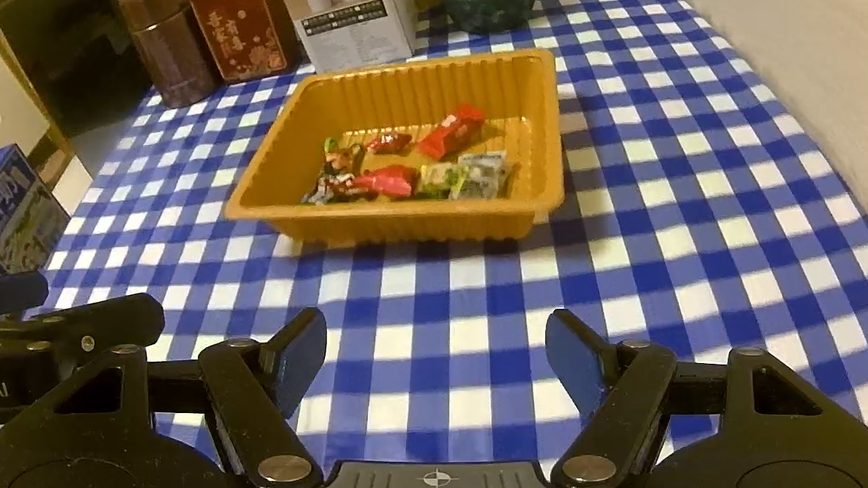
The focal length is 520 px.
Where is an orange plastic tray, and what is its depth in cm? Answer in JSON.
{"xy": [512, 88], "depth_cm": 51.1}
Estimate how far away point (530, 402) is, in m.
0.312
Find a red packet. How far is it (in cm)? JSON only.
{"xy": [458, 129], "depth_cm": 49.2}
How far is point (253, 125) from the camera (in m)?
0.636
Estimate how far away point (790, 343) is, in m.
0.288
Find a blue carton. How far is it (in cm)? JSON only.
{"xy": [7, 216], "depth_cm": 77.8}
